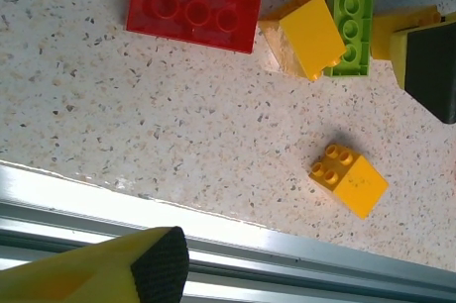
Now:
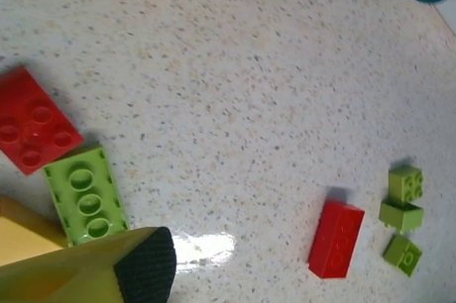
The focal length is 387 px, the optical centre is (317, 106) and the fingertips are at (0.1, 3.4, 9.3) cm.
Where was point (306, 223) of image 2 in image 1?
out of view
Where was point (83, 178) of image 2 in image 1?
[351, 6]
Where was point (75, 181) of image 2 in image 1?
[347, 6]
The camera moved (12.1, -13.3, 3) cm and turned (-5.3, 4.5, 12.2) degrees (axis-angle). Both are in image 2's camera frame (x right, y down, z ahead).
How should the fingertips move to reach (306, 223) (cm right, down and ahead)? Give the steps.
Same point in image 1: out of view, so can't triangulate
Depth ≈ 34.2 cm
Right of the camera = (x - centre x) * depth / focal length = (306 - 317) * 34.2 / 387 = -1.0 cm
Down from the camera = (y - centre y) * depth / focal length = (223 - 106) * 34.2 / 387 = 10.3 cm
Offset = (right, down, depth) - fingertips = (-1.0, 10.3, 34.2) - (0.1, 3.4, 9.3) = (-1.1, 6.9, 24.9) cm
Between the fingers? no
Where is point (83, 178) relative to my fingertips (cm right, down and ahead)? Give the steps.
Same point in image 1: (351, 6)
Lens distortion: small
Corrected for the turn = (351, 6) rotated by (5.3, -4.5, -12.2) degrees = (295, -35)
Parallax in y = -35 - 178 = -213 px
Pixels from centre = -35 - 106 = -141 px
Depth = (focal length * move down - pixels from centre * move ahead) / parallax = (387 * (-13.3) - (-141) * 3) / (-213) = (-5147.1 - (-423)) / (-213) = -4724.1 / (-213) = 22.2 cm
Right of the camera = (x - centre x) * depth / focal length = (83 - 317) * 22.2 / 387 = -13.4 cm
Down from the camera = (y - centre y) * depth / focal length = (178 - 106) * 22.2 / 387 = 4.1 cm
Offset = (right, down, depth) - fingertips = (-13.4, 4.1, 22.2) - (0.1, 3.4, 9.3) = (-13.5, 0.7, 12.9) cm
Between the fingers? no
